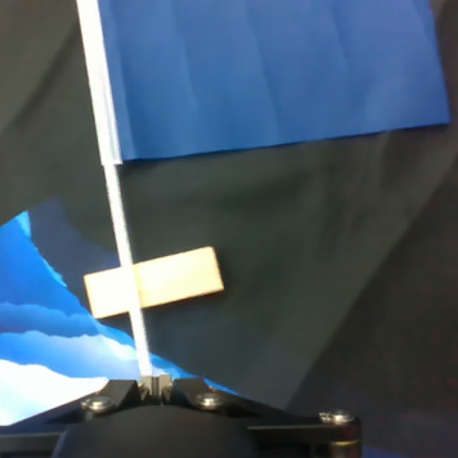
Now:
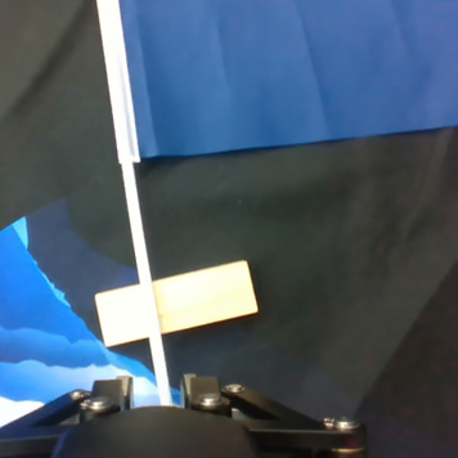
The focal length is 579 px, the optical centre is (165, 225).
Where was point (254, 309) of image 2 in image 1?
[219, 287]
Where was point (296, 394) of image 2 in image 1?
[255, 358]
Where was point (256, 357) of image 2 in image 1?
[222, 327]
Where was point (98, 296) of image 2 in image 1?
[87, 277]
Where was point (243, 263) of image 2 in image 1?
[209, 248]
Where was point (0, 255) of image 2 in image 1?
[7, 243]
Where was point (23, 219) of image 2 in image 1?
[25, 213]
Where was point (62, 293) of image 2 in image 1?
[59, 275]
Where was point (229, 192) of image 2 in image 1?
[198, 188]
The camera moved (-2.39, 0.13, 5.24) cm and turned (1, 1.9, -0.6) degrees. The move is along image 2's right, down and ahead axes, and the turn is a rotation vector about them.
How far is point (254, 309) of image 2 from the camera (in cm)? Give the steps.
Match in image 1: (219, 287)
Lens distortion: small
With the camera's turn undone = (219, 287) rotated by (-1, -1.9, 0.6) degrees = (199, 298)
Shift in x = 199 - 254 = -55 px
Pixels from centre = 199 - 165 = 34 px
Depth = (focal length * move right - pixels from centre * move ahead) / shift = (579 * (-2.39) - 34 * 5.24) / (-55) = (-1383.81 - 178.16) / (-55) = -1561.97 / (-55) = 28.4 cm
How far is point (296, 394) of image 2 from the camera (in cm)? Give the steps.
Match in image 1: (255, 358)
Lens distortion: small
With the camera's turn undone = (255, 358) rotated by (-1, -1.9, 0.6) degrees = (234, 369)
Shift in x = 234 - 296 = -62 px
Pixels from centre = 234 - 165 = 69 px
Depth = (focal length * move right - pixels from centre * move ahead) / shift = (579 * (-2.39) - 69 * 5.24) / (-62) = (-1383.81 - 361.56) / (-62) = -1745.37 / (-62) = 28.2 cm
